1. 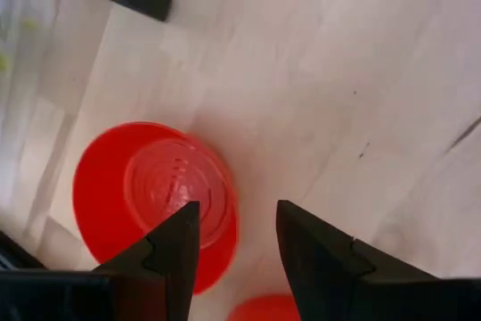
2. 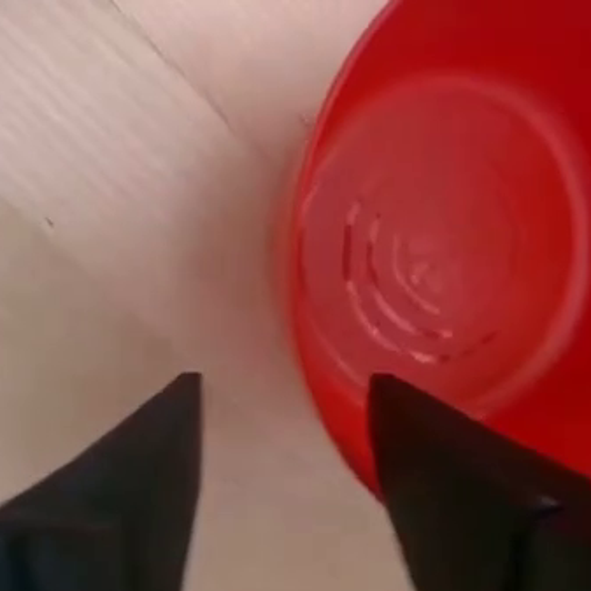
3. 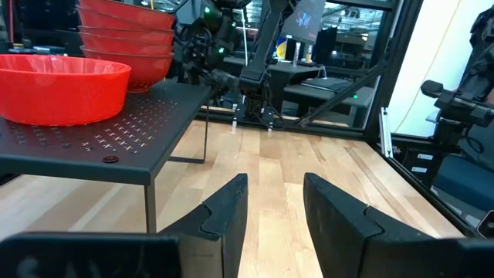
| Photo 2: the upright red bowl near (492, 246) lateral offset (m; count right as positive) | +0.06 |
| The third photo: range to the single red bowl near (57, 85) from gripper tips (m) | 0.18 |
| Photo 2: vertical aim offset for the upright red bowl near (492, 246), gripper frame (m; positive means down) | -0.02 |
